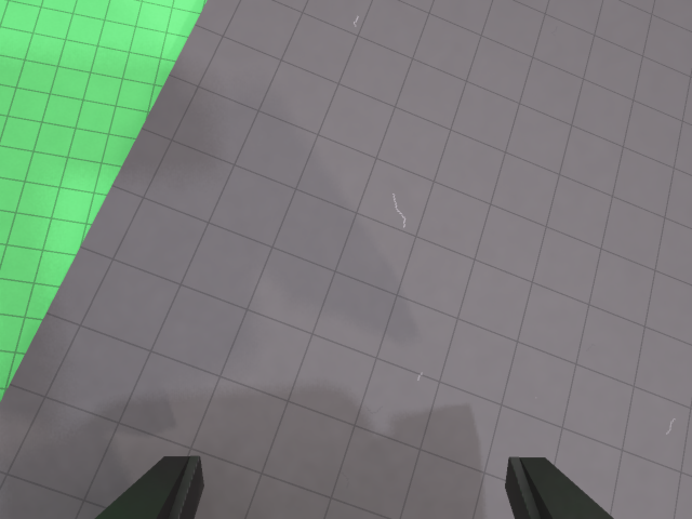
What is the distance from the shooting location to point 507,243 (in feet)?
0.574

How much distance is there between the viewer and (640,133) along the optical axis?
0.636 feet

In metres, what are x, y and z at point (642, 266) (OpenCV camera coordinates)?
(0.092, 0.002, 0.181)

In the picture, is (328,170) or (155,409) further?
(328,170)

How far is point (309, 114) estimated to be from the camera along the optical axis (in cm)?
17.4

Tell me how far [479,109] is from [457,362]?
0.263ft

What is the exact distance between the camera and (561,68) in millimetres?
195

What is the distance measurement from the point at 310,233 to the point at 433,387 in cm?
5.4

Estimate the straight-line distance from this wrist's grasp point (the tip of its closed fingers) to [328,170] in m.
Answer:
0.083

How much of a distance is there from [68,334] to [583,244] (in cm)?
14.8

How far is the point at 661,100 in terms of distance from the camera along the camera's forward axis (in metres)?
0.199

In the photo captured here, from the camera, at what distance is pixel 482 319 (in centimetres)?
16.7

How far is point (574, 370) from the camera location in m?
0.168

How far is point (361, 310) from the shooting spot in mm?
162

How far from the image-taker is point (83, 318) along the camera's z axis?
5.85 inches

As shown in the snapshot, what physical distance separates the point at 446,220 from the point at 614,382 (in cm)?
6.8

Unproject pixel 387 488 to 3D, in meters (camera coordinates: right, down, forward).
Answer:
(0.011, 0.059, 0.151)

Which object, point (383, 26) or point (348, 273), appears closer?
point (348, 273)

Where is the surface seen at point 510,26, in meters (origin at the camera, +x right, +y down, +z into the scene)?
(0.055, -0.078, 0.196)

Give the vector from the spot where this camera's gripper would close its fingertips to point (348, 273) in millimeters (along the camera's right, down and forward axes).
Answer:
(-1, -45, 30)

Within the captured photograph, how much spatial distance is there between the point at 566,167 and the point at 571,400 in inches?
2.84

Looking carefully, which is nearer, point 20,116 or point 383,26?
point 20,116

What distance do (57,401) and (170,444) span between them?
29mm
